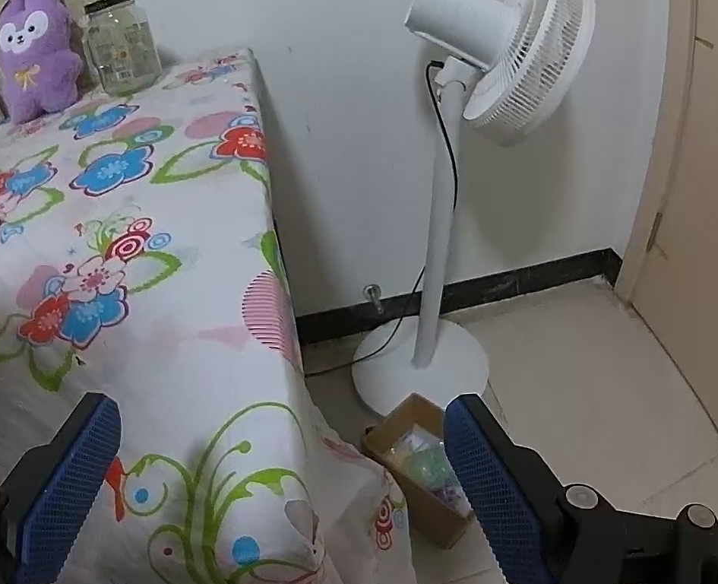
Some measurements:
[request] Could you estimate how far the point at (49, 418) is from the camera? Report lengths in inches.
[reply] I'd estimate 6.5 in.
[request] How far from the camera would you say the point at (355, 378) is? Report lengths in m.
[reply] Approximately 1.053 m.
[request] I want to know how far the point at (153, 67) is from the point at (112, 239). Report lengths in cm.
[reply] About 40.0 cm, straight-line.
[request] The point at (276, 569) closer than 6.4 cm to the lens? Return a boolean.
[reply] False
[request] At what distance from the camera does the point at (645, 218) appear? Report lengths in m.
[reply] It's about 1.023 m away.
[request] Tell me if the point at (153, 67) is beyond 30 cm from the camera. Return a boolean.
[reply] True
